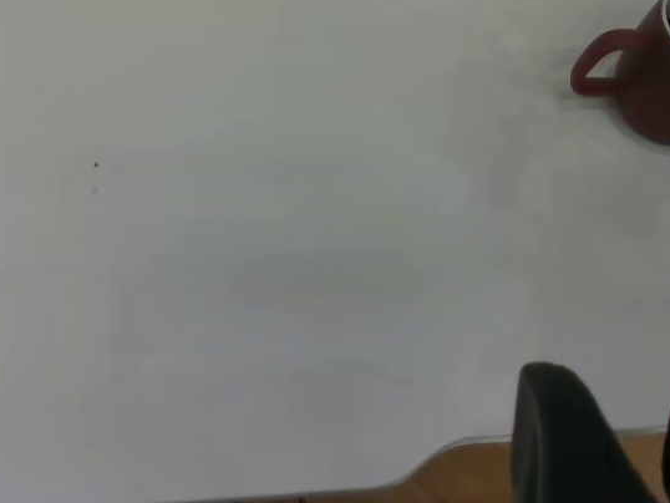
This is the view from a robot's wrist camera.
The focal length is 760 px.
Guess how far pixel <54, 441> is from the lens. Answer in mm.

I'd say 465 millimetres.

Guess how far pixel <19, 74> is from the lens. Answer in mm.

I'd say 580 millimetres.

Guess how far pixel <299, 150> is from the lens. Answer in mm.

I'd say 550 millimetres.

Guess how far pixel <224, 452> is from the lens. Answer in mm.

I'd say 461 millimetres.

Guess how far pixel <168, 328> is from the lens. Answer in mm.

I'd say 494 millimetres.

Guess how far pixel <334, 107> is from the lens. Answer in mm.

I'd say 565 millimetres.

